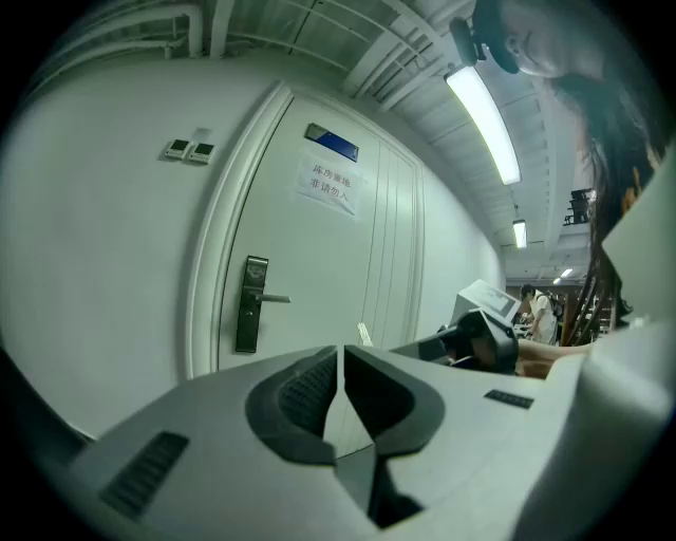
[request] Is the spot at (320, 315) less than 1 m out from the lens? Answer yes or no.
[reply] Yes
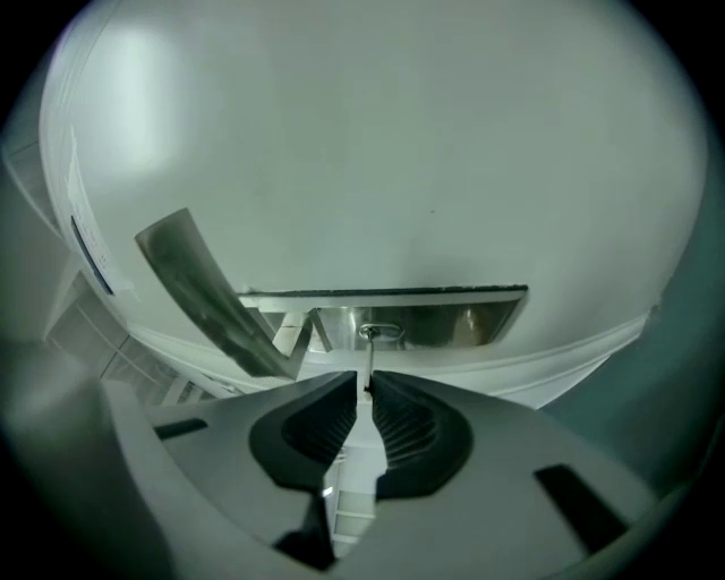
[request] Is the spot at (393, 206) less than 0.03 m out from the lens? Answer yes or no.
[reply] No
